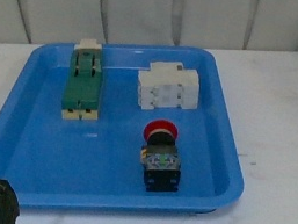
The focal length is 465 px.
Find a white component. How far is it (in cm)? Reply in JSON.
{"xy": [168, 87], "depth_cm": 56.9}
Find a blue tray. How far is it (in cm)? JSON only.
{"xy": [45, 154], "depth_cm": 50.4}
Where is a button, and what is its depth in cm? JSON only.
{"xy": [161, 154], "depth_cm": 46.0}
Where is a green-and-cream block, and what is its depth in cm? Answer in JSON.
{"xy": [84, 92], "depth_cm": 55.9}
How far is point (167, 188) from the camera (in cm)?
45.3
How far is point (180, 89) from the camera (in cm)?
57.2
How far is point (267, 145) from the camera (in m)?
0.540
